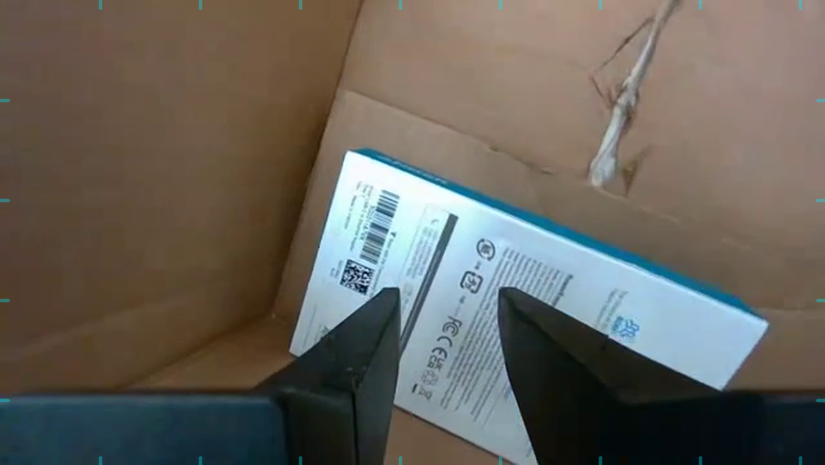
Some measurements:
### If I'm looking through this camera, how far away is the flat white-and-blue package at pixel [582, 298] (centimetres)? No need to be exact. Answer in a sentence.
That's 13 centimeters.

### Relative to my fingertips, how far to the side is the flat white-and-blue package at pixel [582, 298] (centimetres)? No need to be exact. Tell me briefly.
Estimate: 4 centimeters to the right.

